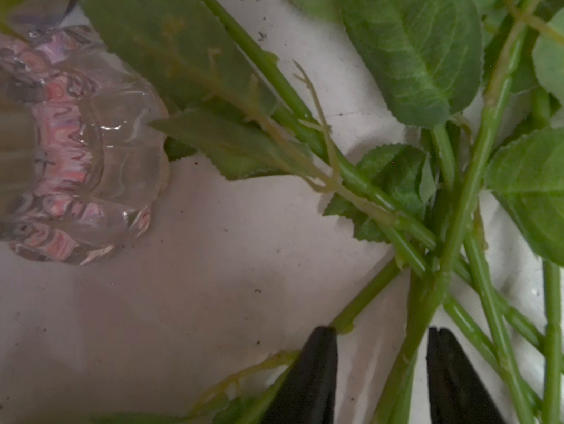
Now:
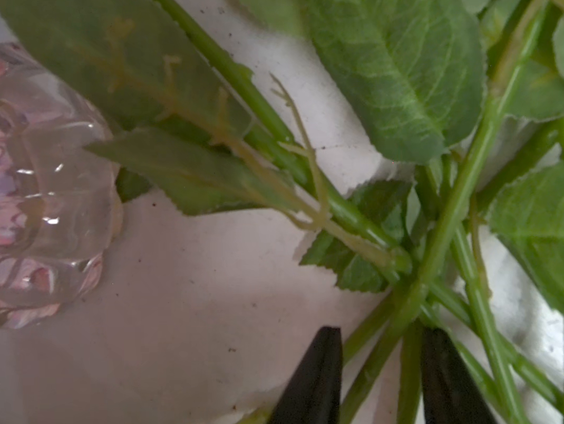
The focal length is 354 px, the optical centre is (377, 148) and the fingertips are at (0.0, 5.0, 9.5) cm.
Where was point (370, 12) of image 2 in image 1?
out of view
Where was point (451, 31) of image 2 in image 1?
[456, 14]
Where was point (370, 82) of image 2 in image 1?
[389, 56]
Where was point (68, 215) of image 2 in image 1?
[125, 167]
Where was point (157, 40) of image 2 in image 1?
[202, 35]
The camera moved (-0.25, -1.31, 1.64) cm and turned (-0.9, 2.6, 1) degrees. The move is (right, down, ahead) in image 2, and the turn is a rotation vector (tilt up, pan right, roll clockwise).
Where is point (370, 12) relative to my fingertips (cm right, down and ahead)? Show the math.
Match in image 1: out of view, so can't triangulate
Depth by eye ≈ 7.9 cm
Right of the camera ≈ -0.2 cm
Down from the camera ≈ -2.8 cm
Offset = (right, down, depth) - fingertips = (-0.2, -2.8, 7.9) - (0.0, 5.0, 9.5) = (-0.2, -7.8, -1.6) cm
If I closed now, would that point be between the fingertips? no
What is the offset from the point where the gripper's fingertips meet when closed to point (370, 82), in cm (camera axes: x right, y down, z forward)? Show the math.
Match in image 1: (389, 56)
Lens distortion: small, but non-square pixels can throw off triangulation
Depth by eye ≈ 8.3 cm
Right of the camera ≈ -0.2 cm
Down from the camera ≈ -1.4 cm
Offset = (right, down, depth) - fingertips = (-0.2, -1.4, 8.3) - (0.0, 5.0, 9.5) = (-0.2, -6.4, -1.2) cm
If I closed now, would that point be between the fingertips? no
